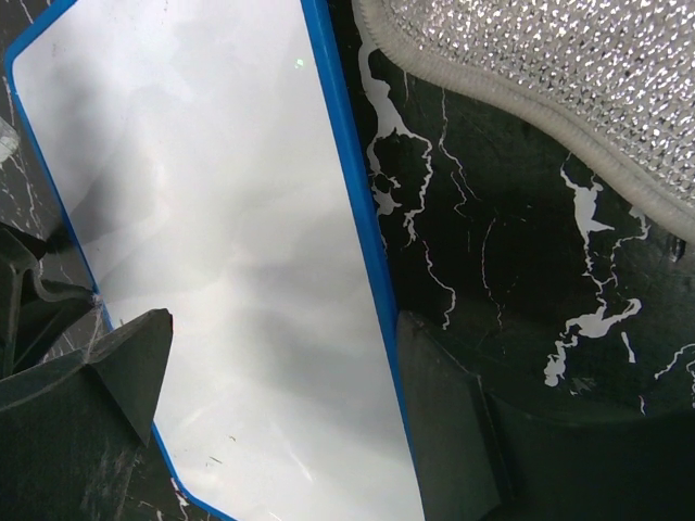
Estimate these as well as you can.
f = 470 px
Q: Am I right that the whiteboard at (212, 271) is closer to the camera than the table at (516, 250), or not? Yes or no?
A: No.
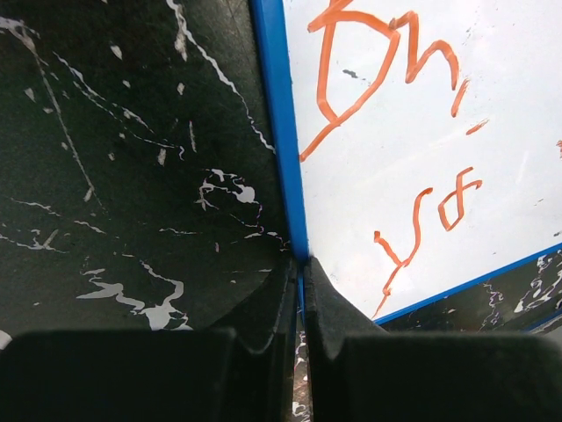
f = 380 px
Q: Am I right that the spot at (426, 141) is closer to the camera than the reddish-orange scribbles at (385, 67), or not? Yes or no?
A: No.
